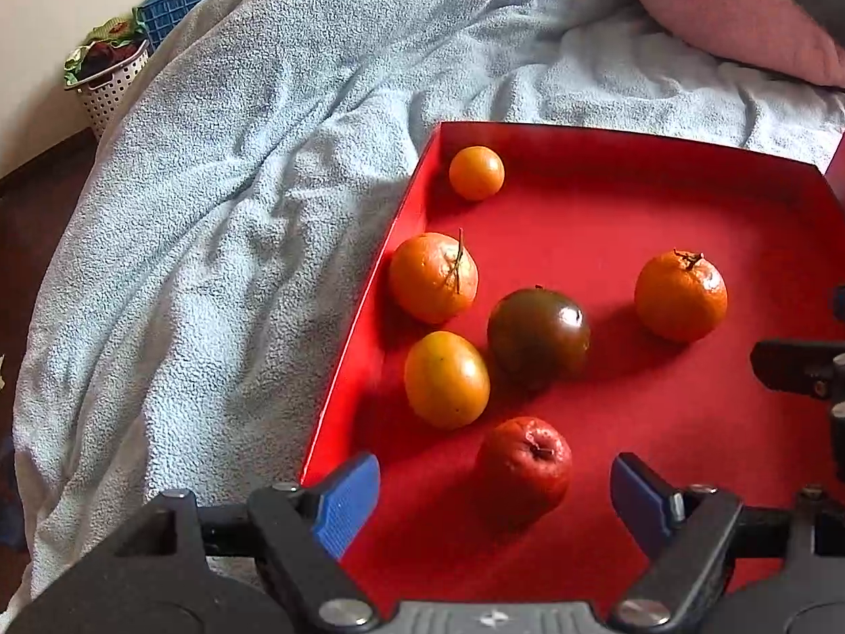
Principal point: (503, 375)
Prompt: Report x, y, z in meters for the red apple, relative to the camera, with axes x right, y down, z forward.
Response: 0.009, 0.036, 0.154

